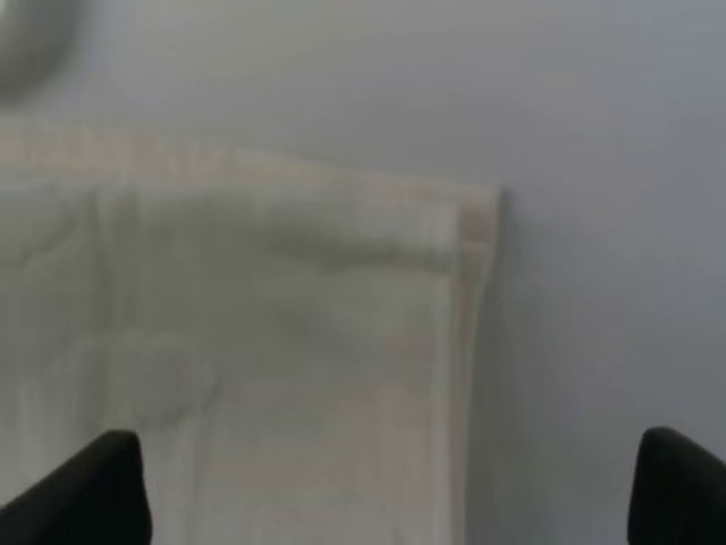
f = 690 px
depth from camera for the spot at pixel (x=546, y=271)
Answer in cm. 21.7 centimetres
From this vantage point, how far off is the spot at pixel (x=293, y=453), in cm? 21.6 centimetres
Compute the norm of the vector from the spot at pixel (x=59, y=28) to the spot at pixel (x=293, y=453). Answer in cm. 15.0 centimetres
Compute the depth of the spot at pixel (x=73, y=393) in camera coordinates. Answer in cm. 21.6 centimetres
